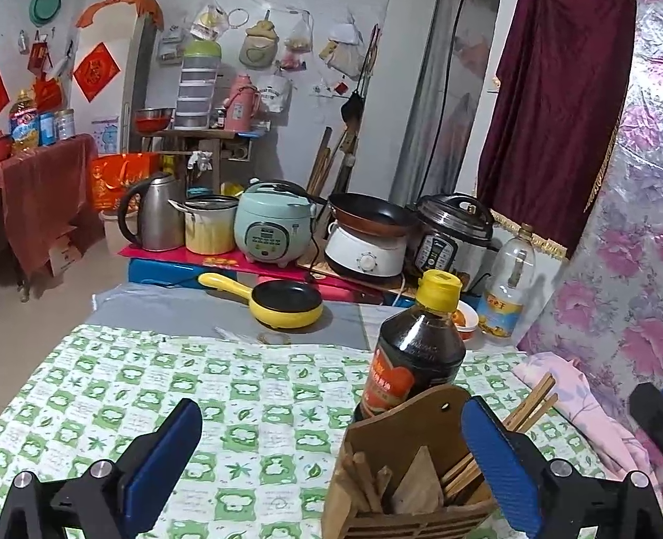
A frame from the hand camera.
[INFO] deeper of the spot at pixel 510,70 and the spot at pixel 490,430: the spot at pixel 510,70
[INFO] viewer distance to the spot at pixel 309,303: 65.3 cm
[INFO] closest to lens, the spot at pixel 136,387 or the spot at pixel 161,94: the spot at pixel 136,387
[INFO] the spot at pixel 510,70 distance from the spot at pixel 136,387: 127.4 cm
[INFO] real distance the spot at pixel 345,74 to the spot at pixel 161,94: 133.7 cm
